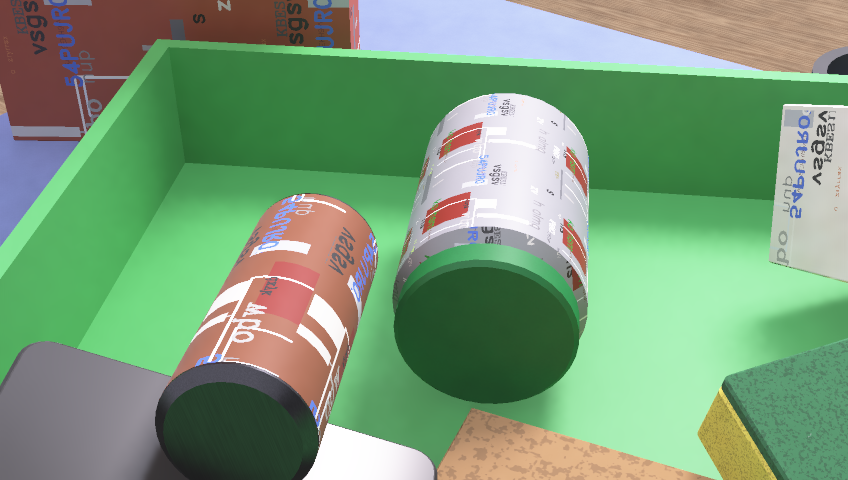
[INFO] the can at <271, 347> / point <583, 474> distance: 5 inches.
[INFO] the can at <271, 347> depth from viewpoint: 14 inches.
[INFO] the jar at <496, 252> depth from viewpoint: 17 inches.
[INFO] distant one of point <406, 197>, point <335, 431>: Point <406, 197>.
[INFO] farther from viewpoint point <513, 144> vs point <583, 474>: Point <513, 144>.
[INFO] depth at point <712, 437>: 16 inches.
